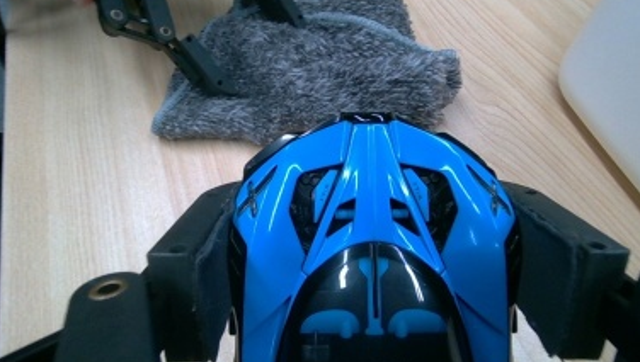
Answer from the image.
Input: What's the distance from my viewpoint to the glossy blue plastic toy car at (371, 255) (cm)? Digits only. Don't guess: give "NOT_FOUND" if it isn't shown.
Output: 6.9
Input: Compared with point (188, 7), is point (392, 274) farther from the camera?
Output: no
